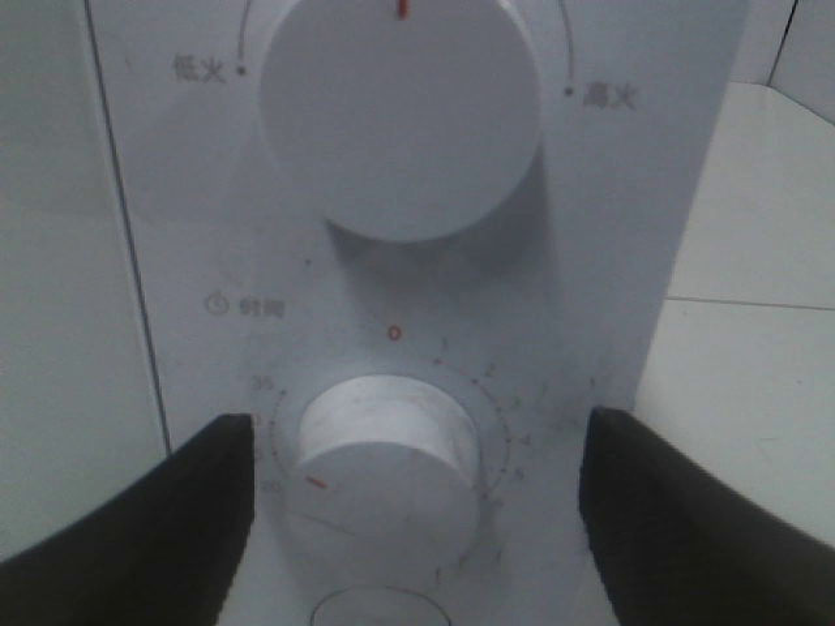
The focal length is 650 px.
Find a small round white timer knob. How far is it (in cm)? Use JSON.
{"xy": [385, 463], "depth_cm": 11.4}
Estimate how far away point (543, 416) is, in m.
0.13
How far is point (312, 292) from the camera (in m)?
0.12
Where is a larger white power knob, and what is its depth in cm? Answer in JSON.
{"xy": [398, 111], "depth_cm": 8.4}
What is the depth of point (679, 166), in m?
0.10
